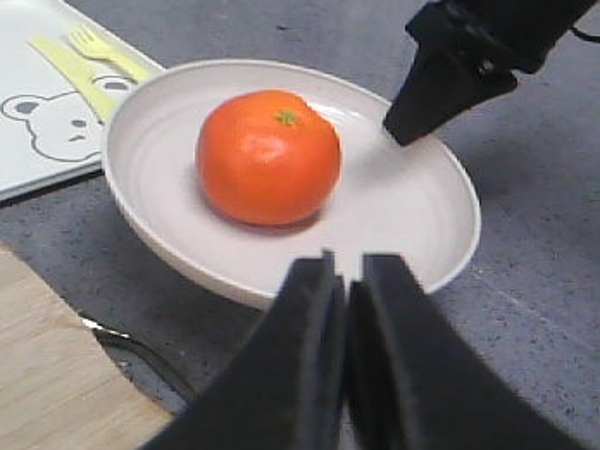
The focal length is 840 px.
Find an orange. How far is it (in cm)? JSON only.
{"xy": [266, 150], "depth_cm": 40.4}
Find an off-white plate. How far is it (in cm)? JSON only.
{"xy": [404, 202], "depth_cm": 47.3}
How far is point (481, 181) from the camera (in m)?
0.612
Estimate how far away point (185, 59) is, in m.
0.699
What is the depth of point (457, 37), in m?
0.434
